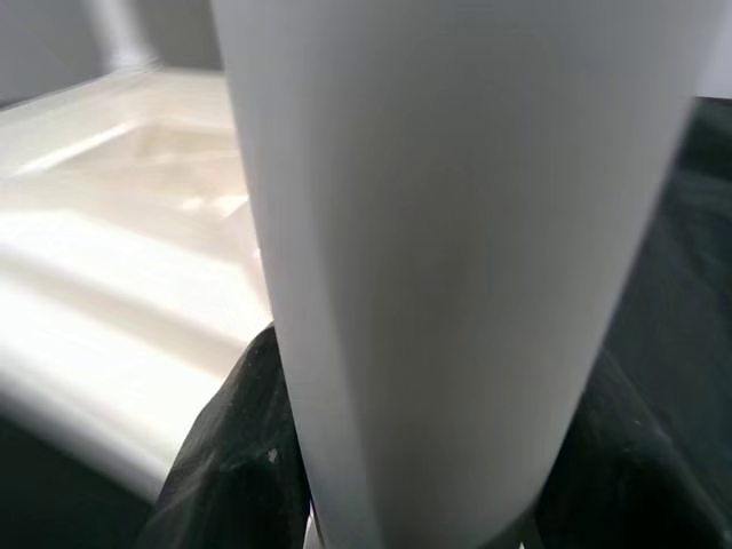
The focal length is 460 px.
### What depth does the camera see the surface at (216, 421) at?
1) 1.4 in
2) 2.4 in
2)

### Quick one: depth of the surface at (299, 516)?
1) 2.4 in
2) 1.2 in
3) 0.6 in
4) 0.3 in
1)

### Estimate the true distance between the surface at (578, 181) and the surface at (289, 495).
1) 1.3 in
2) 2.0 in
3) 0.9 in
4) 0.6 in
2)

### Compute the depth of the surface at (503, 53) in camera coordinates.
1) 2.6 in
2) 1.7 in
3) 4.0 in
2)

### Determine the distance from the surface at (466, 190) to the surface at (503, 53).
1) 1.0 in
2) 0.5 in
2)

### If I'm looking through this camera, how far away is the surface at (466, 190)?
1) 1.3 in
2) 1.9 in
2)

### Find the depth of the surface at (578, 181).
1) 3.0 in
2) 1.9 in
2)

